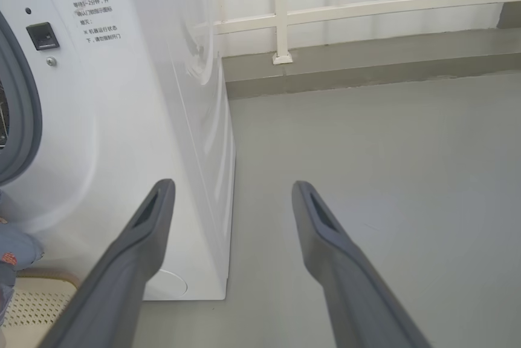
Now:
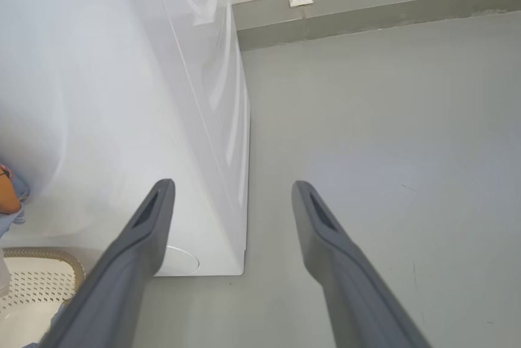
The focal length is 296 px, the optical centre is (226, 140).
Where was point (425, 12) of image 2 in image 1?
[388, 74]
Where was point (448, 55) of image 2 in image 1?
[406, 112]
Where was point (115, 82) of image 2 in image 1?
[139, 135]
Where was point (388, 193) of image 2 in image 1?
[352, 230]
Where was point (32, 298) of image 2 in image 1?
[27, 319]
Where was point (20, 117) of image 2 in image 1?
[56, 155]
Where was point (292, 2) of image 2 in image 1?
[274, 60]
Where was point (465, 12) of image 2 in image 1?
[422, 76]
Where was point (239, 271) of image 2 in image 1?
[222, 296]
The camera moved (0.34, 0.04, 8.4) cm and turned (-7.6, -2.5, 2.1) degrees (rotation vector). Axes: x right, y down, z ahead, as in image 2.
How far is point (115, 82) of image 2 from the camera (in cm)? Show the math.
Match in image 1: (139, 135)
Lens distortion: small
With the camera's turn undone = (139, 135) rotated by (7.6, 2.5, -2.1) degrees = (151, 99)
Parallax in x = 151 - 115 = 36 px
Pixels from centre = 151 - 226 = -75 px
Depth = (focal length * move right - pixels from centre * move ahead) / parallax = (296 * 0.34 - (-75) * 8.4) / 36 = (100.64 - (-630)) / 36 = 730.64 / 36 = 20.3 cm
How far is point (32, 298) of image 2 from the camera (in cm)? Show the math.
Match in image 1: (27, 319)
Lens distortion: too large to triangulate
Depth by eye ≈ 47.6 cm
